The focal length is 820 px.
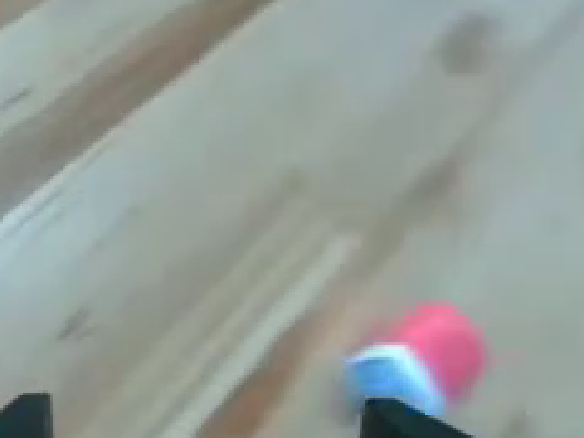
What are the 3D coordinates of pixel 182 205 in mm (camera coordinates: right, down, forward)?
(-36, -5, 266)

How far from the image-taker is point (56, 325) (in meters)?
0.230

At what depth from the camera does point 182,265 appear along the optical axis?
261mm

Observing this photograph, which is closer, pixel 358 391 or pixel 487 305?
pixel 358 391

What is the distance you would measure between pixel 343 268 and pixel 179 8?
0.108m

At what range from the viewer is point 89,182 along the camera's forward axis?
0.246m

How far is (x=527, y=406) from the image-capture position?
35.0 cm

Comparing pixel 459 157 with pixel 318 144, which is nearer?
pixel 318 144

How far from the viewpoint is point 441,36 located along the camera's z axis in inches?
14.25

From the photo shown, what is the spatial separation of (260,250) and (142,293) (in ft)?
0.160

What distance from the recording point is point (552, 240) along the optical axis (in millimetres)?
381

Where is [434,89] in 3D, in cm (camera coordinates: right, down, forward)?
(5.5, -5.2, 35.3)

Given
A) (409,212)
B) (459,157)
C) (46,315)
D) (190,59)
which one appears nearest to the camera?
(46,315)

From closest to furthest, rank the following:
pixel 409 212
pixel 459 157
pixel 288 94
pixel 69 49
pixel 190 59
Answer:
1. pixel 69 49
2. pixel 190 59
3. pixel 288 94
4. pixel 409 212
5. pixel 459 157

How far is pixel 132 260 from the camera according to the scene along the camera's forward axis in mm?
250

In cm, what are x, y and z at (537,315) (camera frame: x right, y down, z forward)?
(10.0, 4.2, 36.5)

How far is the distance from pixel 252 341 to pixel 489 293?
4.71 inches

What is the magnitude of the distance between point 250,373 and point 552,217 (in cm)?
17.7

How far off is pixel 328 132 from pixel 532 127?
0.118 meters

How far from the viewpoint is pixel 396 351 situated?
10.81 inches

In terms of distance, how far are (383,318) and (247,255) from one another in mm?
63

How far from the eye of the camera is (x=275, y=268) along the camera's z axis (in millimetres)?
284

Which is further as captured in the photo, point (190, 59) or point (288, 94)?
point (288, 94)
